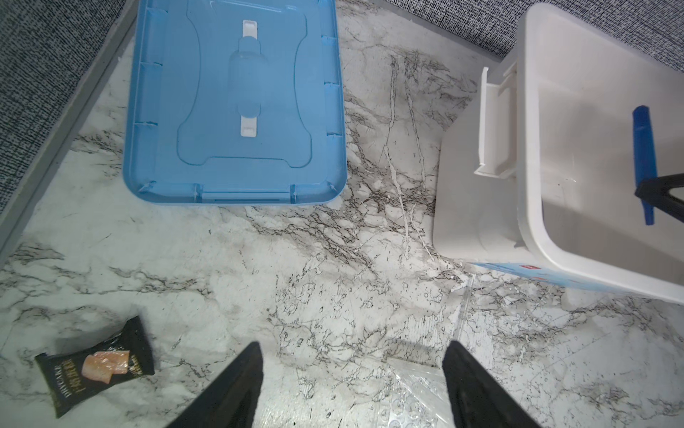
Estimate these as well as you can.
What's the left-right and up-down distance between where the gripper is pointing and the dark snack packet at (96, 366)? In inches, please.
left: 8.8 inches, down: 4.5 inches
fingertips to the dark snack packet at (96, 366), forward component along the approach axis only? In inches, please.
3.0 inches
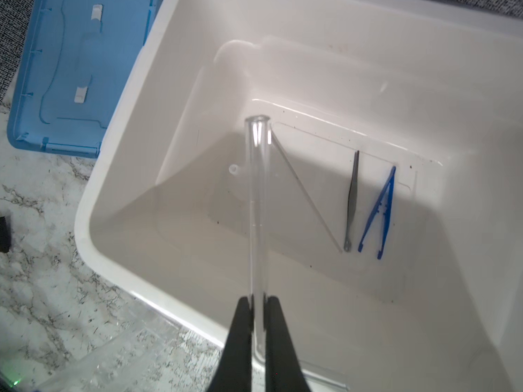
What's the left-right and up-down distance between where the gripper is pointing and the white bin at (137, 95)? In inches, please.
left: 3.5 inches, up: 2.3 inches
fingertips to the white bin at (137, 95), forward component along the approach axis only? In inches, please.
4.8 inches
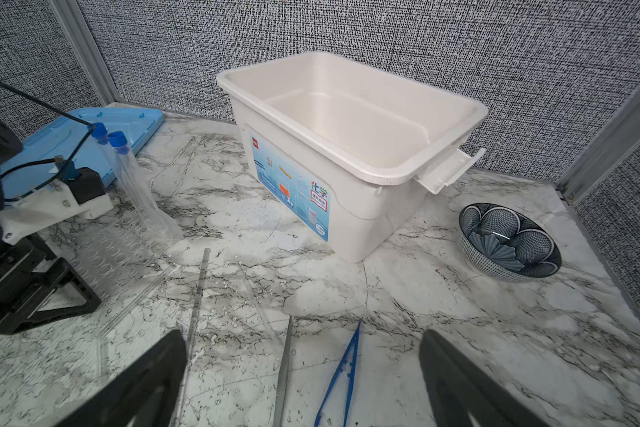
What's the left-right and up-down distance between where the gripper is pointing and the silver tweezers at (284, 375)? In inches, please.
left: 0.7 inches, down: 6.7 inches
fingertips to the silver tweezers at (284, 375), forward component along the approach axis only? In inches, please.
3.5 inches
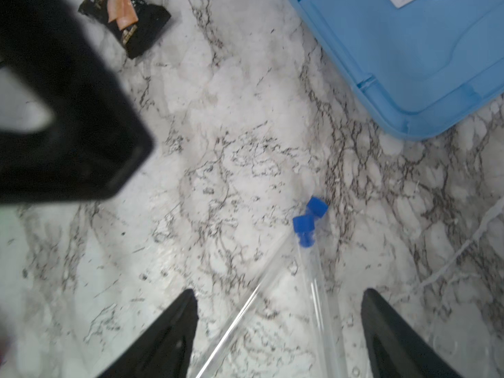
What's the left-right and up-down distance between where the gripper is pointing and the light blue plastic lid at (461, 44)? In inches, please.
right: 6.8 inches, up: 3.5 inches
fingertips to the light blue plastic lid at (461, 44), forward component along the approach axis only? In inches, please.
7.0 inches
